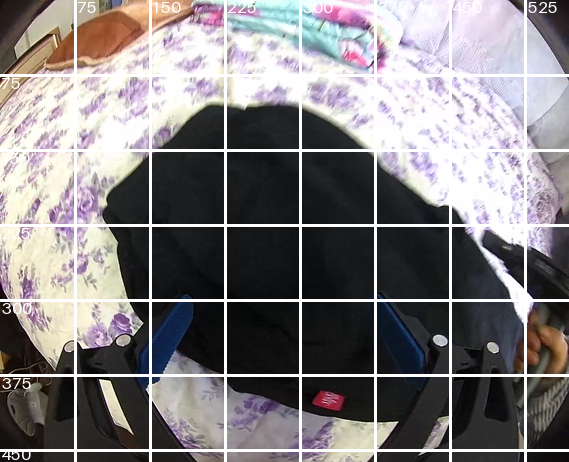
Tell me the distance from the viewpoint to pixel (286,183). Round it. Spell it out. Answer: Twelve centimetres
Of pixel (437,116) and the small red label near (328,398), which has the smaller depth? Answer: The small red label near (328,398)
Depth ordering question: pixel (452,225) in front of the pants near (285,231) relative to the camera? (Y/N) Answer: N
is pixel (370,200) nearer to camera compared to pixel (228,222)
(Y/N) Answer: N
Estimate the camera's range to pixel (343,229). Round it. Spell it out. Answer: Thirteen centimetres
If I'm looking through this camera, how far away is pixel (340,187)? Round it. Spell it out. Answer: Fourteen centimetres
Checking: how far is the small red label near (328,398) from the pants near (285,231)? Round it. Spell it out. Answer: Ten centimetres
